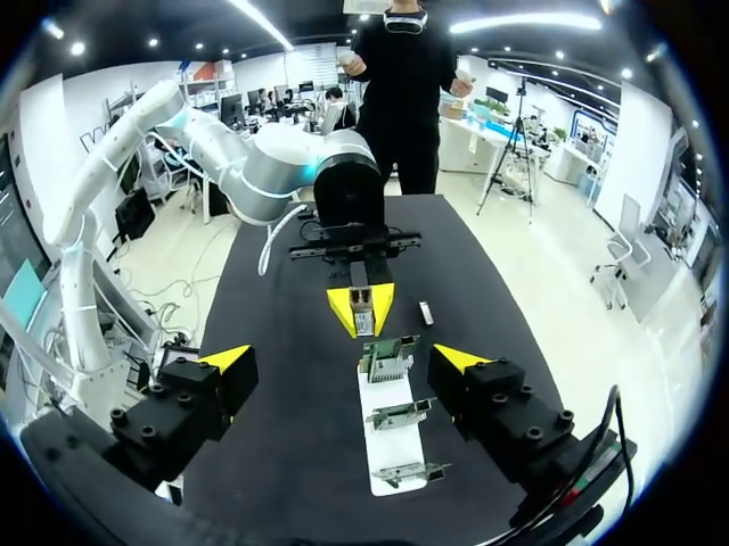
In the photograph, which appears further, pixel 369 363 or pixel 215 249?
pixel 215 249

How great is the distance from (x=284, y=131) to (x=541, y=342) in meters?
1.68

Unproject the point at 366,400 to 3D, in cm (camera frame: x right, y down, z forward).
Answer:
(2.3, 20.9, 33.0)

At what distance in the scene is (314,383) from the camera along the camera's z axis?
35.7 centimetres

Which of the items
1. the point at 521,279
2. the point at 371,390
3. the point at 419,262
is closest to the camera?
the point at 371,390

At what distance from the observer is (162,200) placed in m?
2.75

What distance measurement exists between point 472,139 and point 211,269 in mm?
3223

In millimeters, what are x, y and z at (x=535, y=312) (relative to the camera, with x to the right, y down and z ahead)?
(1271, 318, 1280)

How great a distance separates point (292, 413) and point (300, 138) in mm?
431

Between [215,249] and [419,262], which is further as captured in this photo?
[215,249]

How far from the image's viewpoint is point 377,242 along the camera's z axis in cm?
22.9

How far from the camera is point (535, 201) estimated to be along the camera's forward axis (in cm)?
232.1

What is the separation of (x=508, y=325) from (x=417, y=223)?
0.37 meters

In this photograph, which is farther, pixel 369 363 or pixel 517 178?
pixel 517 178

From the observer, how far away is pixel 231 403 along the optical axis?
3.16 inches

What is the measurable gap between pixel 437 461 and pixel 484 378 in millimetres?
318

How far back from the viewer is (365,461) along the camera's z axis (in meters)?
0.26

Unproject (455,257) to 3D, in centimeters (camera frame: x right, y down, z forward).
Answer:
(25.0, -2.1, 54.5)

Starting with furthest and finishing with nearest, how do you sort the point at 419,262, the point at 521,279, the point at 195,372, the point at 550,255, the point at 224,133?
the point at 550,255 → the point at 521,279 → the point at 419,262 → the point at 224,133 → the point at 195,372

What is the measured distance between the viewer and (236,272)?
54.5 cm

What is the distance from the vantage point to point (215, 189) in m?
2.06

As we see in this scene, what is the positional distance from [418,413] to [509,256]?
1.93 metres

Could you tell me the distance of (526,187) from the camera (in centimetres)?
256.0
